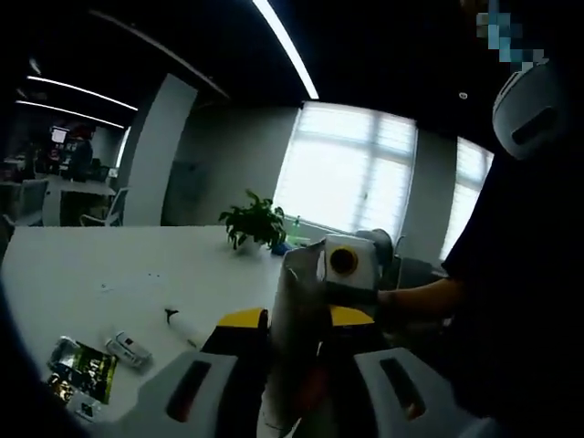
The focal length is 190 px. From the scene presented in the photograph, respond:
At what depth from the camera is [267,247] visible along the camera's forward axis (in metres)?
1.385

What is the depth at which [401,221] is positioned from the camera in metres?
2.184

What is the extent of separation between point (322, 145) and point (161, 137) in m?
2.453

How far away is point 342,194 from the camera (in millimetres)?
2480

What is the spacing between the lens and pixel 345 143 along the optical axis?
2466 mm

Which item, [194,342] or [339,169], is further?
[339,169]

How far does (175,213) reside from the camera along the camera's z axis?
10.879 ft

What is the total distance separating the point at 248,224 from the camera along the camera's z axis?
3.396 feet

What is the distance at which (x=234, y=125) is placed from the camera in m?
2.997

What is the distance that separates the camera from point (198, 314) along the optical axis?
1.444 ft

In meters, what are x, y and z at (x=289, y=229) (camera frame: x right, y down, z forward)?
(-0.078, 0.142, 2.556)

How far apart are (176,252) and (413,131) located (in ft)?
9.662

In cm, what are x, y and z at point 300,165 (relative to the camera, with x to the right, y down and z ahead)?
(7.2, -75.2, 266.6)

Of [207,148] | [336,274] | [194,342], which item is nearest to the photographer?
[336,274]

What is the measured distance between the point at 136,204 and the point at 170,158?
3.003 ft

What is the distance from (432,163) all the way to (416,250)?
3.818ft

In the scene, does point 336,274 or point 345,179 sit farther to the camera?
point 345,179
